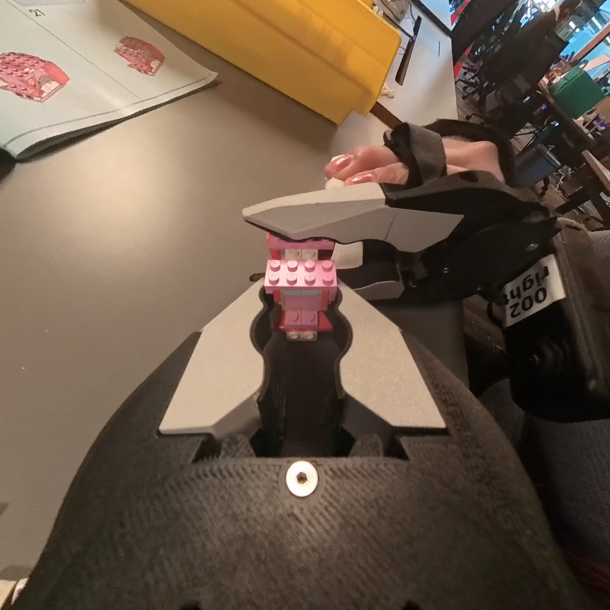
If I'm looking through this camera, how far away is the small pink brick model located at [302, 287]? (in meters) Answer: 0.115 m from the camera.
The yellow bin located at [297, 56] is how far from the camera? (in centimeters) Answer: Maybe 26.6 cm.
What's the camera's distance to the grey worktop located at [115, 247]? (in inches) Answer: Approximately 5.7 in.
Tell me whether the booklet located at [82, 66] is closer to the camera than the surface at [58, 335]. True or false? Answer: False
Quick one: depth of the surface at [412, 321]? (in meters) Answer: The surface at [412, 321] sits about 0.233 m away.
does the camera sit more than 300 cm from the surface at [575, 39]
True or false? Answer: True
